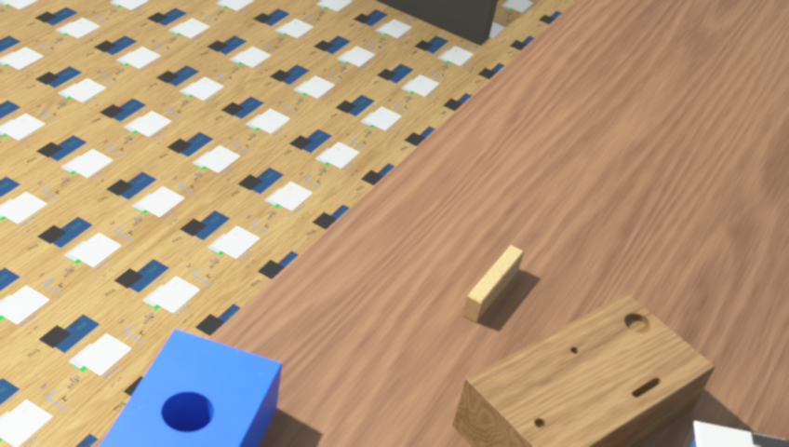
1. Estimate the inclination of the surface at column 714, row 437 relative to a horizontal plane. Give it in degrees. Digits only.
0
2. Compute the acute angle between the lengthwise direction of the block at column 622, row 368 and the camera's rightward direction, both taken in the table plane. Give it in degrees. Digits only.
39
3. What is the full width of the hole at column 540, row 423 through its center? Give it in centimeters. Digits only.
0.6
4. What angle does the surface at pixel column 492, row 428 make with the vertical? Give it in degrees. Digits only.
0
